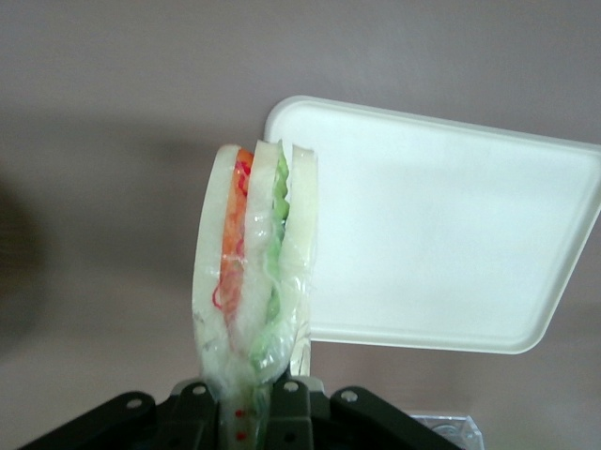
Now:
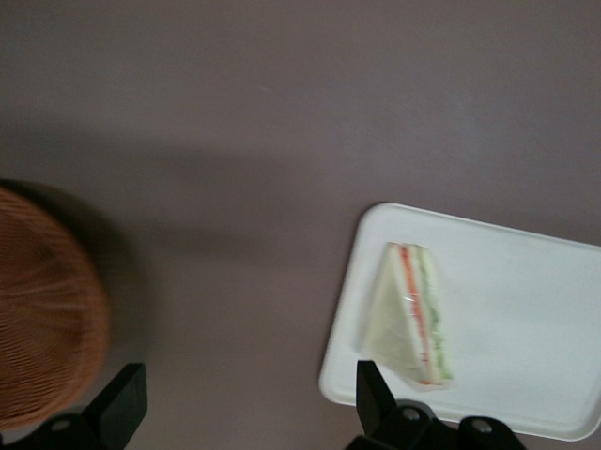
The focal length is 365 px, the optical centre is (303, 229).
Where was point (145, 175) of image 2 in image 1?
out of view
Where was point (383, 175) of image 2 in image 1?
[291, 63]
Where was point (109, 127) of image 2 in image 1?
out of view
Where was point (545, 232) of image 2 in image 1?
[484, 125]
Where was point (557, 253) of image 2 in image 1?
[498, 149]
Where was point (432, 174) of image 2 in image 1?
[349, 59]
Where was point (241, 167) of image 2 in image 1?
[114, 60]
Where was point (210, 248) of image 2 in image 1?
[93, 168]
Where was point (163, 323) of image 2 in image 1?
[53, 263]
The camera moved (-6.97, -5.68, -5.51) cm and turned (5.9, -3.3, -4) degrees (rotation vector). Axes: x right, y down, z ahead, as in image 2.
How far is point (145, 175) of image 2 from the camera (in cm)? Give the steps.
Same point in image 1: out of view, so can't triangulate
Depth: about 39.2 cm
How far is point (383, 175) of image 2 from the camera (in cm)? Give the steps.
Same point in image 1: (291, 63)
Lens distortion: small
Without the rotation = (291, 63) rotated by (-5.9, 3.3, 4) degrees = (322, 107)
Parallax in y = 107 - 175 = -68 px
Pixels from centre = 107 - 229 = -122 px
Depth = (focal length * move down - pixels from centre * move ahead) / parallax = (365 * (-5.68) - (-122) * (-5.51)) / (-68) = (-2073.2 - 672.22) / (-68) = -2745.42 / (-68) = 40.4 cm
